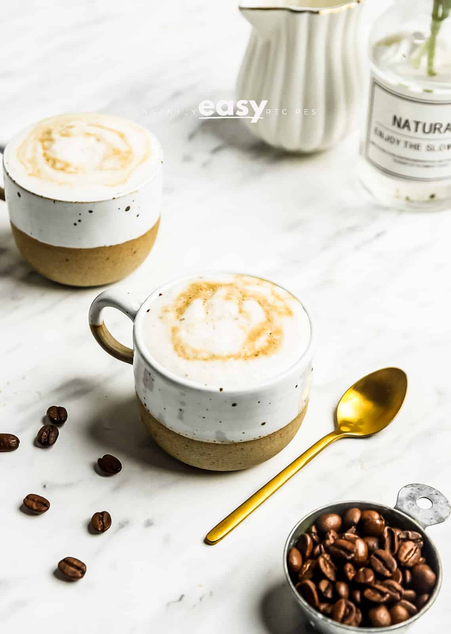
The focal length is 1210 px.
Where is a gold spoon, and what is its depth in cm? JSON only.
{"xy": [349, 423], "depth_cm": 60.8}
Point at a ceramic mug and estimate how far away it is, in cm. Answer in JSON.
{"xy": [203, 405], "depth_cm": 54.0}
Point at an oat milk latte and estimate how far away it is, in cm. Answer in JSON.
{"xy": [216, 366], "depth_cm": 54.6}
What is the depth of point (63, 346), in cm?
65.2
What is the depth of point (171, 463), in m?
0.59
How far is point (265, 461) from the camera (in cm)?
57.9
